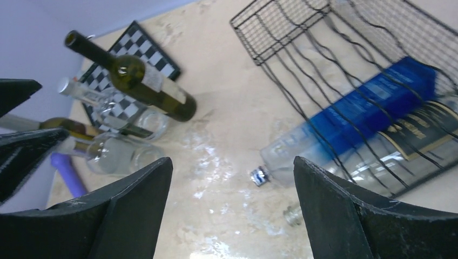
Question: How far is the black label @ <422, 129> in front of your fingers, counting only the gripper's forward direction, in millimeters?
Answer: 126mm

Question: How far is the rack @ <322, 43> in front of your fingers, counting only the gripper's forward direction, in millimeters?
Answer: 391mm

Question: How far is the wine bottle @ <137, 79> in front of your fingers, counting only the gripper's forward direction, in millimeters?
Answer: 276mm

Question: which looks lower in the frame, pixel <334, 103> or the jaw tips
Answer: the jaw tips

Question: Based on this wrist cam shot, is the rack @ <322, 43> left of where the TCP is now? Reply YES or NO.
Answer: NO

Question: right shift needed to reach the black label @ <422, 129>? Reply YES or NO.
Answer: YES

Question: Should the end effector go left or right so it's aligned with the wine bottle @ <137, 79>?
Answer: left

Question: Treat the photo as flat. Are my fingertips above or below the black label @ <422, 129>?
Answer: below

